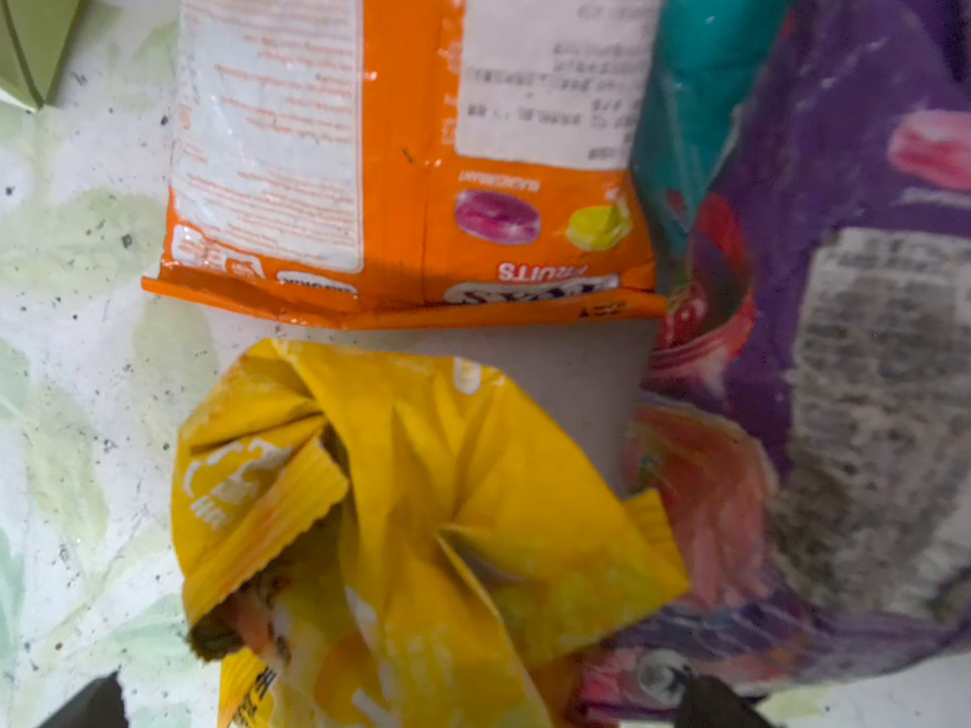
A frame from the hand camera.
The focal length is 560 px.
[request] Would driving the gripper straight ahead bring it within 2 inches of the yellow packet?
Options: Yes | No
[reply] Yes
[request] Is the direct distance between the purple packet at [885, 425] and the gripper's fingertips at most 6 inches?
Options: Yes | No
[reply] Yes
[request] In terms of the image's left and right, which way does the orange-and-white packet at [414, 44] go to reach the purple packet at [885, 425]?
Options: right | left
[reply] right
